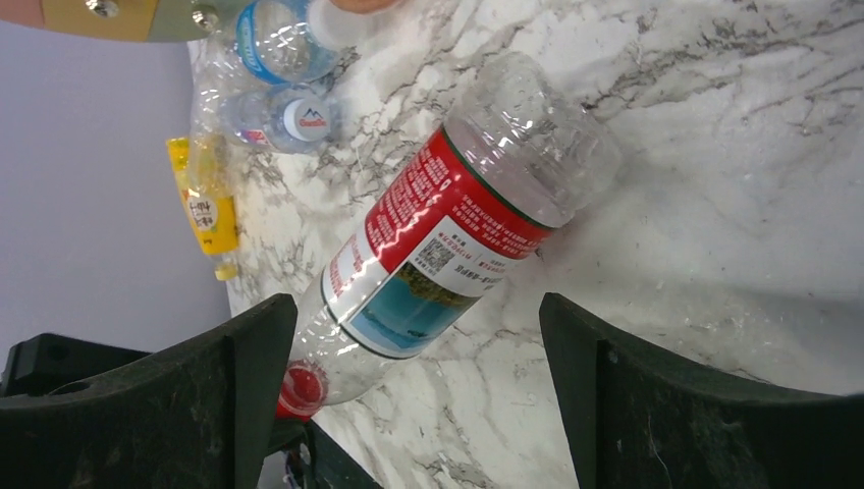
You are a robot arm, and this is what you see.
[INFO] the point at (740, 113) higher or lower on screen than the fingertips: higher
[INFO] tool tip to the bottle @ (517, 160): 5.9 centimeters
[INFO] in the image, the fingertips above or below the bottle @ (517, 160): below
